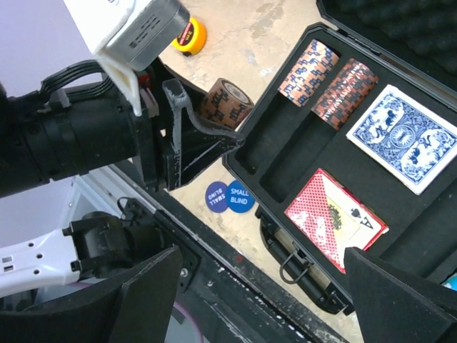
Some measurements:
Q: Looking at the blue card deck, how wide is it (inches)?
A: Probably around 3.5 in.
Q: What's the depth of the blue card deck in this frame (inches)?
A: The depth is 11.5 in.
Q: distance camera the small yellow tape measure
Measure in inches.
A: 19.6 in or so.
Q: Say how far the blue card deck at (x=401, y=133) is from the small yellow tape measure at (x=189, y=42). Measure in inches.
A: Somewhere around 14.6 in.
